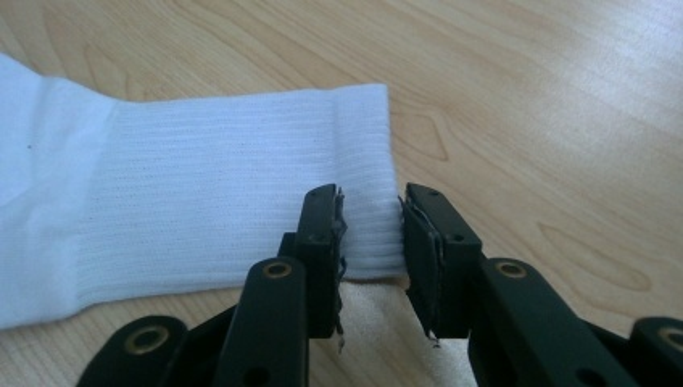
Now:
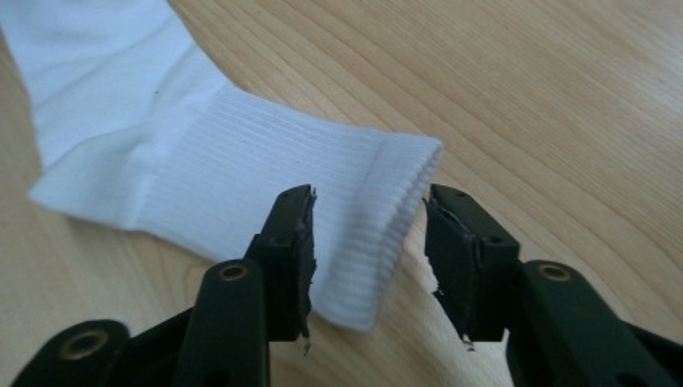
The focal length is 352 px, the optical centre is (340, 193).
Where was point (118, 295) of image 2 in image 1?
out of view
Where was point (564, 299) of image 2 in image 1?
on the gripper
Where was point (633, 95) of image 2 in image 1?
out of view
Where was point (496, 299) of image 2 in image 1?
on the gripper
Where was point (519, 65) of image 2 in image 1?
out of view
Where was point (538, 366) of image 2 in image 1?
on the gripper
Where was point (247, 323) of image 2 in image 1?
on the gripper
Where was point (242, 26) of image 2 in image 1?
out of view
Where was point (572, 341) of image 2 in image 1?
on the gripper
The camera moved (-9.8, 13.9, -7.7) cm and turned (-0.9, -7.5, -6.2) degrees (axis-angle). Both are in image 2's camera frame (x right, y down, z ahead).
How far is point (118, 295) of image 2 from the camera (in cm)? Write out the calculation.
Same point in image 1: out of view, so can't triangulate
Depth by eye ≈ 13.8 cm
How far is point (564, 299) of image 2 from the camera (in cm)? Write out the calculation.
Same point in image 1: it moves with the camera, so can't triangulate
Depth by eye ≈ 6.1 cm
